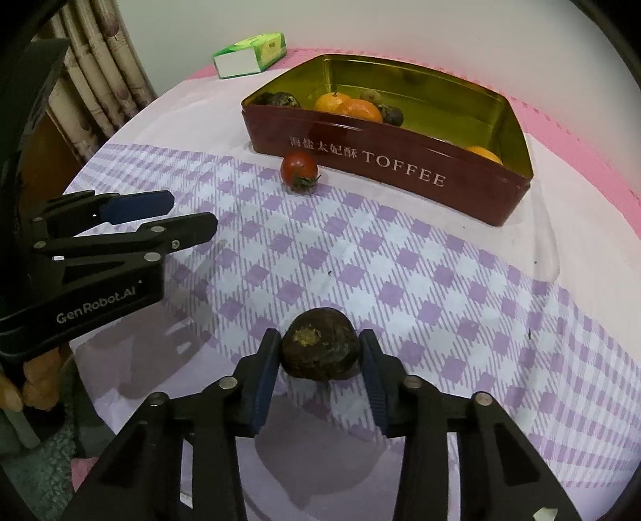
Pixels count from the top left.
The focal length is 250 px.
The position of the orange near (361, 109), relative to the dark wrinkled fruit near (319, 348) in the camera's left/right, up/down and forward/back directions, is 3.4 cm to the right, 16.0 cm up and 6.0 cm forward.
Sliding the tomato near (299, 169) over to the dark wrinkled fruit near (319, 348) would move it in the image in this vertical direction: down.
the depth move for the tomato near (299, 169) to reach the dark wrinkled fruit near (319, 348), relative to the camera, is closer
